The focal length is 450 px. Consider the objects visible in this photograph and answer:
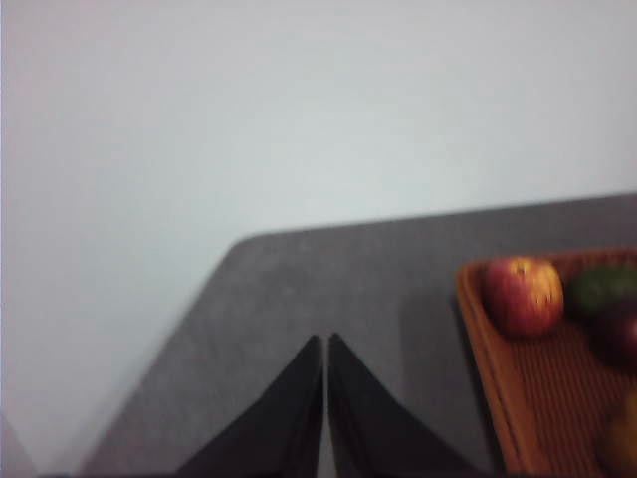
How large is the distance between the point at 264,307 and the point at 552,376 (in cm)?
34.2

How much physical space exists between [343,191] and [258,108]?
0.192 meters

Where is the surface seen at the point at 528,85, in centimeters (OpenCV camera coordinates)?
(30.3, -23.2, 68.3)

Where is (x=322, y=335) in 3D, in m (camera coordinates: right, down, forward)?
(-0.004, 0.109, 0.512)

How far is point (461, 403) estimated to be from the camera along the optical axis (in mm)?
389

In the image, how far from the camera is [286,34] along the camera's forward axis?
2.171ft

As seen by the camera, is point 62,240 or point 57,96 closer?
point 57,96

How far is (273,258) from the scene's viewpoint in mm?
727

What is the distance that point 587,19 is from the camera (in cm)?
64.5

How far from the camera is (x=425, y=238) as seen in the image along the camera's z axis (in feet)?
2.289

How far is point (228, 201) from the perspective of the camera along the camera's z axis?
77.2 cm

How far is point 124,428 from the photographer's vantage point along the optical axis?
1.396ft

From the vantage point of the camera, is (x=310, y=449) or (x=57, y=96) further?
(x=57, y=96)

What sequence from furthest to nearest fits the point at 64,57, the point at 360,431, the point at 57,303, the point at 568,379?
1. the point at 57,303
2. the point at 64,57
3. the point at 568,379
4. the point at 360,431

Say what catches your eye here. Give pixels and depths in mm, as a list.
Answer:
- basket (542, 399): 366 mm

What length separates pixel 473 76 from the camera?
67.9 centimetres

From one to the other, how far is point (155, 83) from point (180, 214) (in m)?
0.215

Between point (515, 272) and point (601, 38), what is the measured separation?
458 mm
